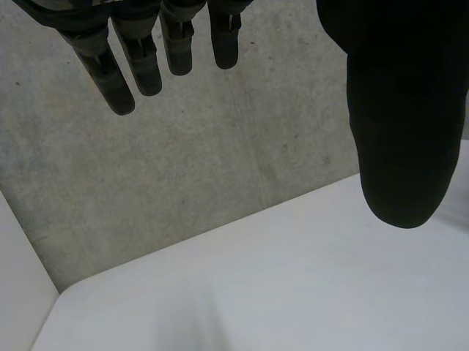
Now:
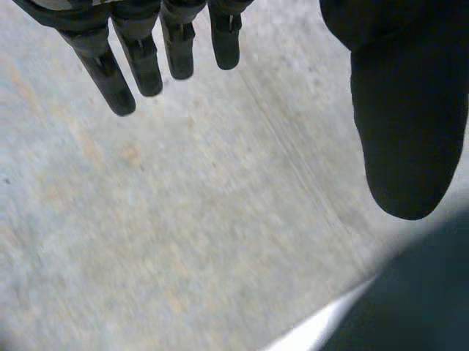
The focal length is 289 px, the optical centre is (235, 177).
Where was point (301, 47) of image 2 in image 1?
[268, 38]
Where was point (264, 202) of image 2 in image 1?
[211, 146]
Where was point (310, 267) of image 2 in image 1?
[231, 195]
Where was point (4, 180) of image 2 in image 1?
[16, 82]
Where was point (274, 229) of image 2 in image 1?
[214, 166]
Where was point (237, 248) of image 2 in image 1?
[186, 173]
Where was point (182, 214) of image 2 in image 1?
[153, 141]
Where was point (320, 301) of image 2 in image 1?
[231, 217]
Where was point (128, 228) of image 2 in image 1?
[111, 142]
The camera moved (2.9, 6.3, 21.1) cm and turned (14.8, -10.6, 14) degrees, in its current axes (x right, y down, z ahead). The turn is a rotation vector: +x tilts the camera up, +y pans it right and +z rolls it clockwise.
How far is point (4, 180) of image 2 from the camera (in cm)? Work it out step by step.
In image 1: (16, 82)
Lens distortion: small
With the camera's turn undone = (16, 82) rotated by (-14.8, 10.6, -14) degrees = (89, 207)
Shift in x = 89 - 4 = 85 px
Pixels from centre = 89 - 235 = -146 px
Depth = (focal length × move right - pixels from centre × move ahead) / shift = (289 × 2.9 - (-146) × 21.1) / 85 = (838.1 - (-3080.6)) / 85 = 3918.7 / 85 = 46.1 cm
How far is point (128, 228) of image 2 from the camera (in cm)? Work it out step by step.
In image 1: (111, 142)
Lens distortion: small
With the camera's turn undone = (111, 142) rotated by (-14.8, 10.6, -14) degrees = (173, 240)
Shift in x = 173 - 128 = 45 px
Pixels from centre = 173 - 235 = -62 px
Depth = (focal length × move right - pixels from centre × move ahead) / shift = (289 × 2.9 - (-62) × 21.1) / 45 = (838.1 - (-1308.2)) / 45 = 2146.3 / 45 = 47.7 cm
